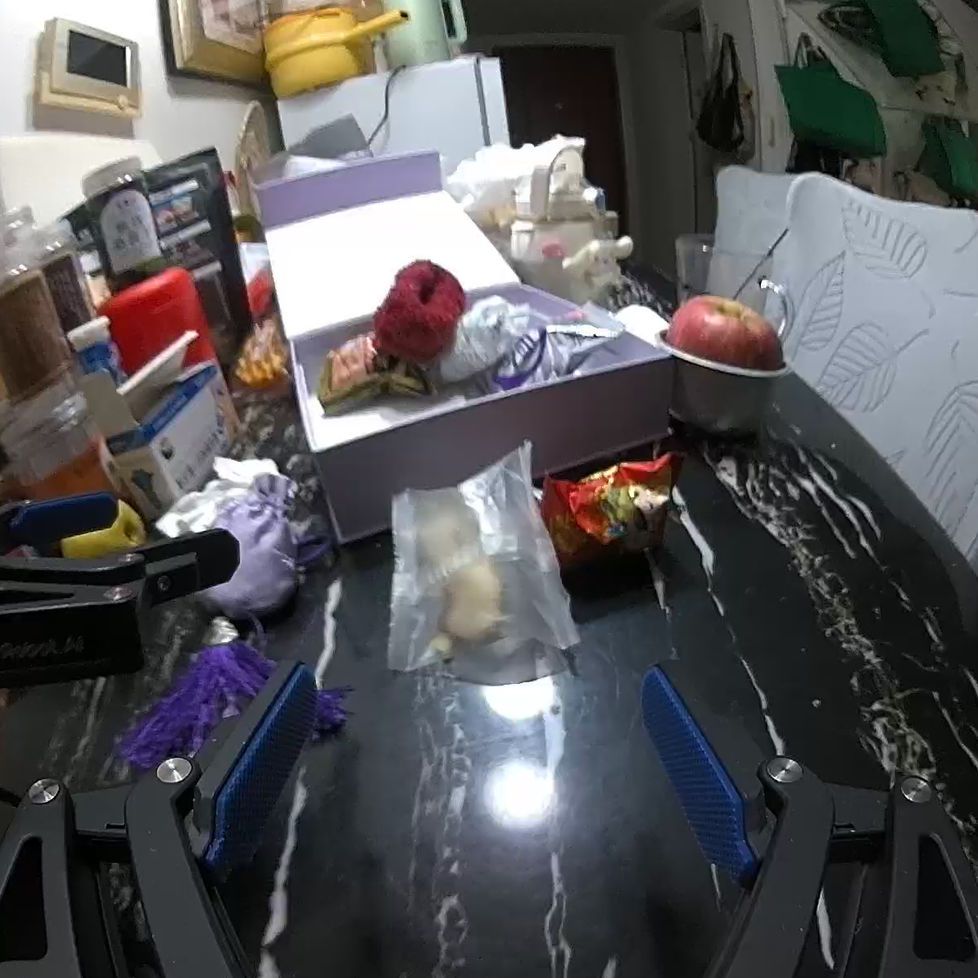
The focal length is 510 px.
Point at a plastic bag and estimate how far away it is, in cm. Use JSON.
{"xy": [478, 597], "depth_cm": 21.3}
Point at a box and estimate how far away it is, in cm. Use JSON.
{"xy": [164, 453], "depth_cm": 29.1}
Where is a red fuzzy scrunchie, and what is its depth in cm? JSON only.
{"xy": [414, 323], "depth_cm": 33.4}
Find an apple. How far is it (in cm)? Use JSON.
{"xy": [710, 328], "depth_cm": 26.5}
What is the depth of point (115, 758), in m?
0.171
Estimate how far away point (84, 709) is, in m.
0.191
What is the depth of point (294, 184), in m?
0.455
